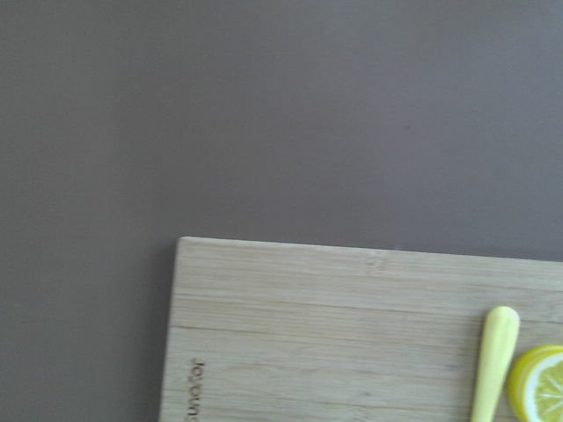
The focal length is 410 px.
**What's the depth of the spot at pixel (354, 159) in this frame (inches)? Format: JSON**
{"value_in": 12.3}

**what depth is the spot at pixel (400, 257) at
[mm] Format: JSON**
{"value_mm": 293}

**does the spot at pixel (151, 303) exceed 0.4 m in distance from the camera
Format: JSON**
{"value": false}

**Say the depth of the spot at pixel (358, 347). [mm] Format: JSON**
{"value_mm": 290}

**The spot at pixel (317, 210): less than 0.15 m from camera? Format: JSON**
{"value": false}

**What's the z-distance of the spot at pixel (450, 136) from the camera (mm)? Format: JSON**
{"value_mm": 311}

